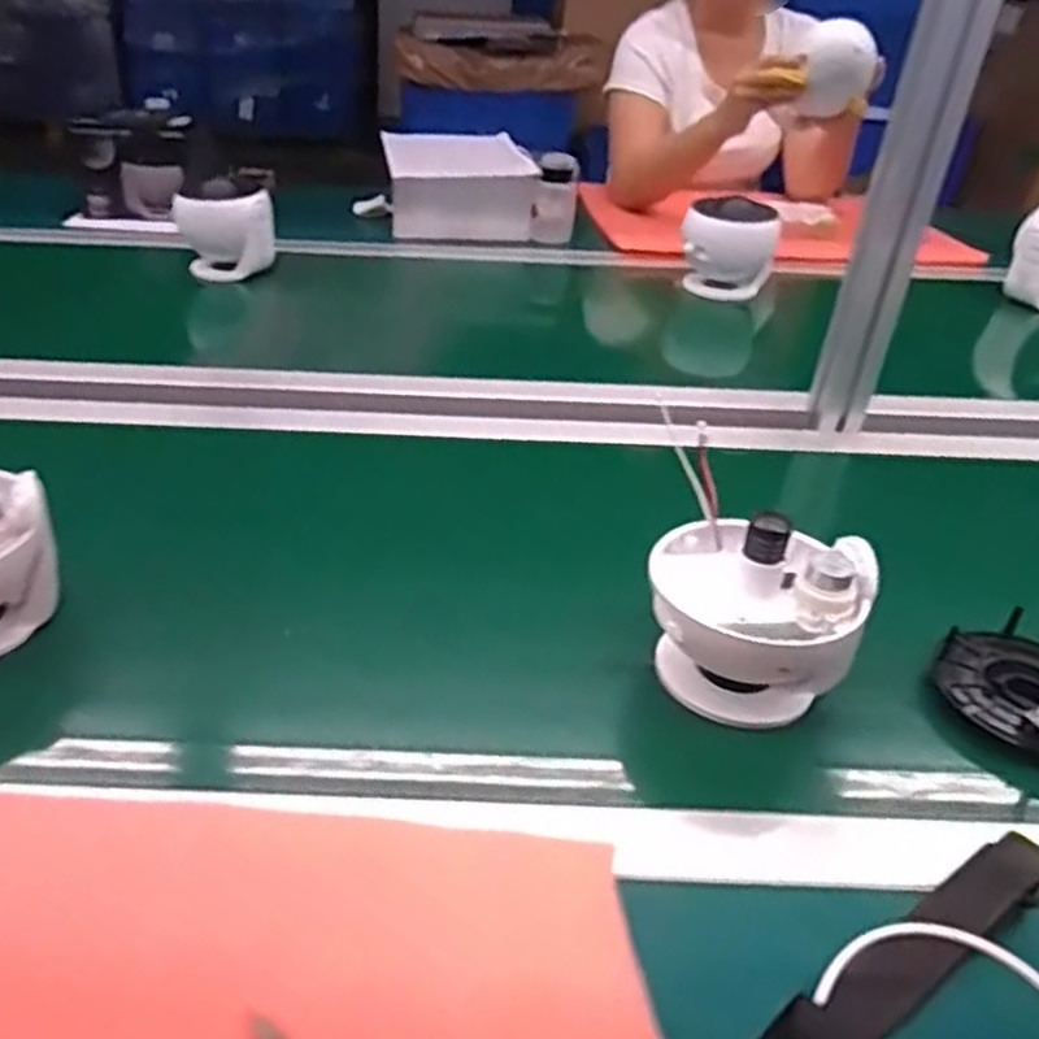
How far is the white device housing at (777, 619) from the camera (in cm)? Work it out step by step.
Opposite edges: (649, 587), (879, 587)
Real size ≈ 13.5 cm
Size in pixels = 879 - 649 = 230 px
Focal length ≈ 900 px
Depth = focal length * real size / size in pixels = 900 * 13.5 / 230 = 52.8 cm
